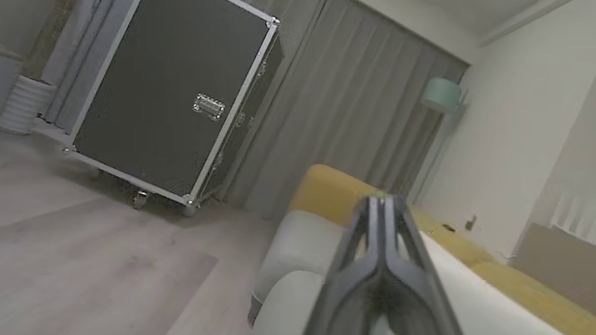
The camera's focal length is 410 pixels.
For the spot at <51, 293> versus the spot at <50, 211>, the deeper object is the spot at <50, 211>.
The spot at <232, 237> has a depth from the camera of 2.7 metres.
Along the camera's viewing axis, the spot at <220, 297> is 1.8 metres out.
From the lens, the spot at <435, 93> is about 3.0 metres away.
